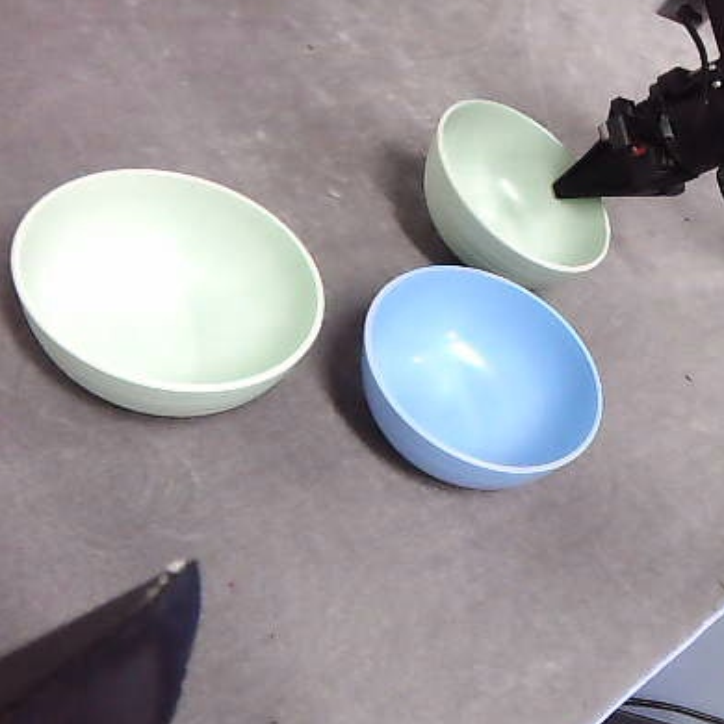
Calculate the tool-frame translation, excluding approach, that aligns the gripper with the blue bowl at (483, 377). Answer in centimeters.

The gripper should go 0.2 centimeters to the left and 8.1 centimeters down.

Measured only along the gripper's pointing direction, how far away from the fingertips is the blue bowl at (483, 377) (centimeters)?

Roughly 36.1 centimeters ahead of the tips.

